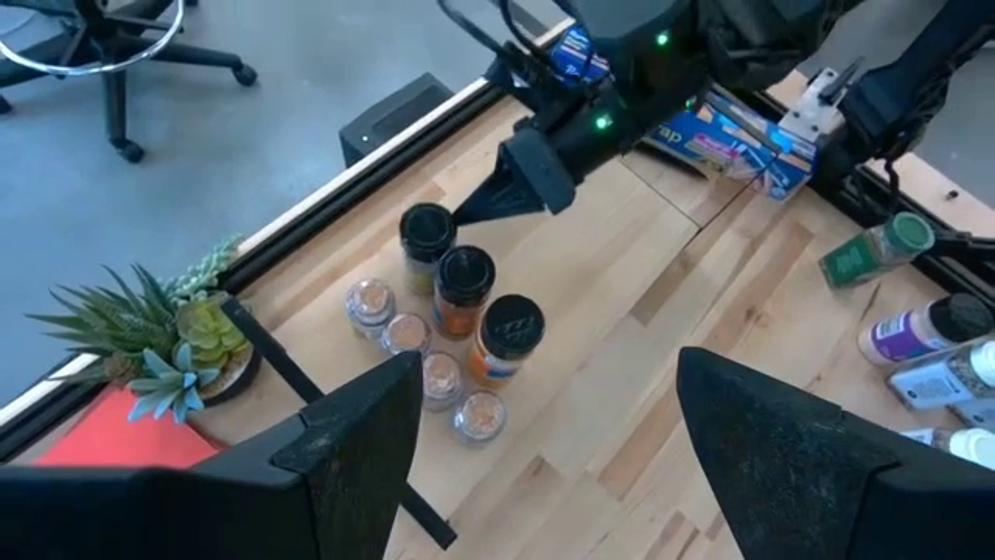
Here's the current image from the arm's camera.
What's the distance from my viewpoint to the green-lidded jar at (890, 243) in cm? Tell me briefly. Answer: 52.3 cm, roughly.
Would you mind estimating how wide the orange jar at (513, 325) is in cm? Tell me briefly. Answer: Maybe 4.0 cm.
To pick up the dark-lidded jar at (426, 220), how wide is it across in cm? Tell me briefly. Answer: 3.5 cm, roughly.
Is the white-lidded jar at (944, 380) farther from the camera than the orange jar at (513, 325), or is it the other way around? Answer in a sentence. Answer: I'd go with the white-lidded jar.
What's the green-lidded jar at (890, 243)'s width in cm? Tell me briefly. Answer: Around 4.8 cm across.
